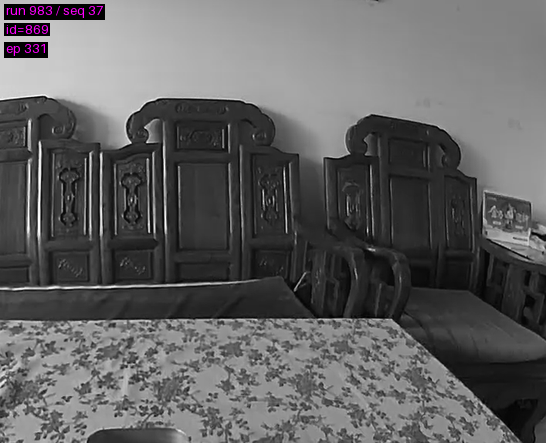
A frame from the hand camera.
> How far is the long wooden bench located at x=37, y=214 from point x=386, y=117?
~1.34 m
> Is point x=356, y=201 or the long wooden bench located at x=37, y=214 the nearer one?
the long wooden bench located at x=37, y=214
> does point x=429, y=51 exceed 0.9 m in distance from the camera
yes
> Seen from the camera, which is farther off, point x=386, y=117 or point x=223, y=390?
point x=386, y=117
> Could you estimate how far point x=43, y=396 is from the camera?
~0.62 m
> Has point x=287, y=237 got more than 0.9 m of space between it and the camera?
yes
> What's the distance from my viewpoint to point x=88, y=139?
~1.59 m
